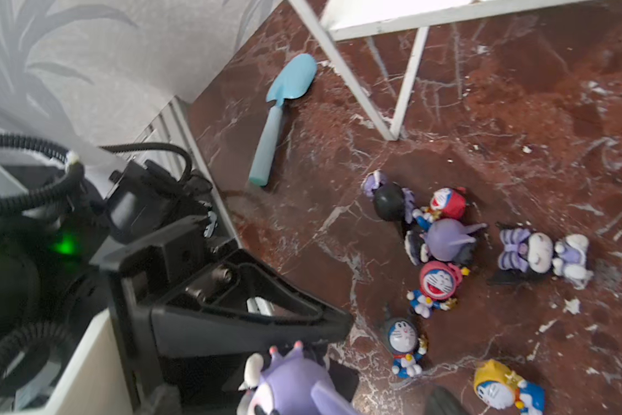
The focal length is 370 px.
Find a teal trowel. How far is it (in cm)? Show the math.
Pixel: (293, 82)
Edges: (249, 179), (304, 53)
Apparent size = √((304 − 249)² + (179 − 53)²) = 137 px
True size ≈ 20.0 cm
Depth = focal length × true size / apparent size = 370 × 20.0 / 137 = 54.0 cm
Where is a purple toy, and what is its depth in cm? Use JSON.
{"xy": [293, 411], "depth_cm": 12.4}
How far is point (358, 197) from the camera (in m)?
0.413
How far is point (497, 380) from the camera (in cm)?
25.8
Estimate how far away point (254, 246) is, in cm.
47.3
